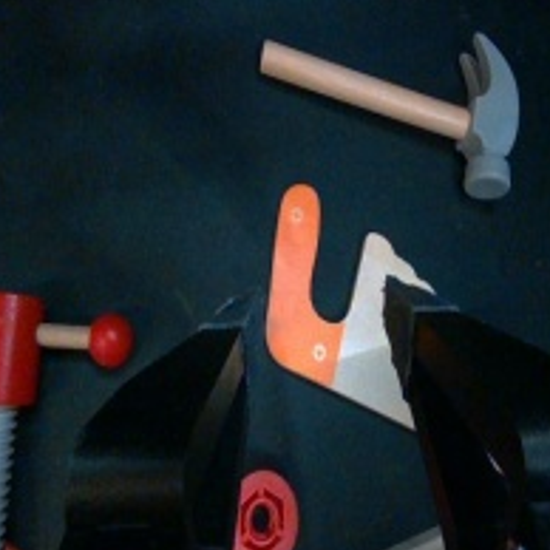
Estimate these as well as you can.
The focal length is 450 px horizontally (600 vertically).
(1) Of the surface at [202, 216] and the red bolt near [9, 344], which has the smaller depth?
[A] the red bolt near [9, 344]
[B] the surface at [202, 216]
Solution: [A]
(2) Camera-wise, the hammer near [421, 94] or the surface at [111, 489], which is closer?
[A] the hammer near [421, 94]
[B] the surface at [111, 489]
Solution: [B]
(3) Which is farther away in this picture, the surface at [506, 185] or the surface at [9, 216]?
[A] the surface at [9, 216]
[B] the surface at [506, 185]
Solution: [B]
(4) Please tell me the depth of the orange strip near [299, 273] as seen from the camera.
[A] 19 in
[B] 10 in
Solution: [B]
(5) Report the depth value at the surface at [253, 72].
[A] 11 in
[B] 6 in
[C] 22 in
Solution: [A]
